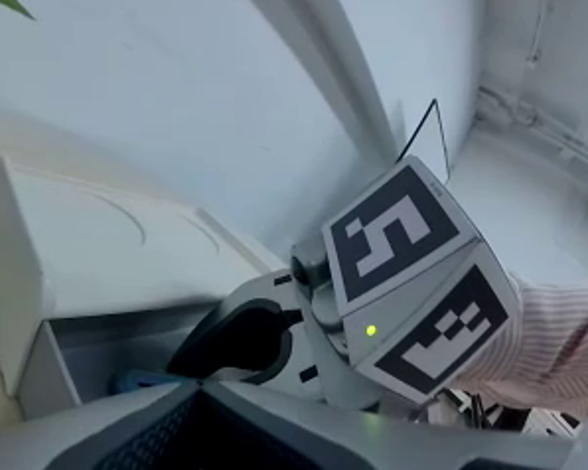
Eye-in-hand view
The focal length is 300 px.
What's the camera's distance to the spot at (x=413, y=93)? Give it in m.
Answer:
1.645m
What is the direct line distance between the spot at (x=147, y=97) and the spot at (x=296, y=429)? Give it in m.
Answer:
0.824m
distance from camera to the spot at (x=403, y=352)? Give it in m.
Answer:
0.110m
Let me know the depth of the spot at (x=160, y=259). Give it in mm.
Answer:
205mm
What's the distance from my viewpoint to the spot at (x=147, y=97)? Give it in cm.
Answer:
67.6cm
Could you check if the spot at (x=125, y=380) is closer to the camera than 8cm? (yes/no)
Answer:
no
